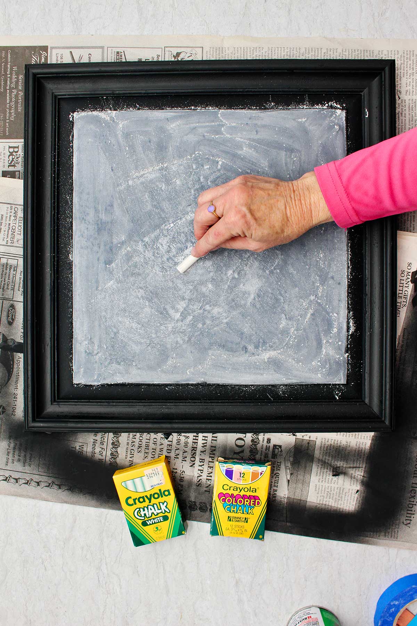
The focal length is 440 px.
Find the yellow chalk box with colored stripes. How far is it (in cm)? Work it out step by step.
Location: (149, 501)
Opposite edges: (139, 463), (160, 541)
Size in pixels = √((160 − 139)² + (541 − 463)²) = 81 px
True size ≈ 9.2 cm
Depth = focal length × true size / size in pixels = 440 × 9.2 / 81 = 50.0 cm
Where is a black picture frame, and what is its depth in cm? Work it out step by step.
Location: (56, 242)
Opposite edges: (139, 64), (259, 430)
Size in pixels = √((259 − 139)² + (430 − 64)²) = 385 px
True size ≈ 41.2 cm
Depth = focal length × true size / size in pixels = 440 × 41.2 / 385 = 47.1 cm
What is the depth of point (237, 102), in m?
0.47
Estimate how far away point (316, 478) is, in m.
0.52
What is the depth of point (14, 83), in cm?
51.0
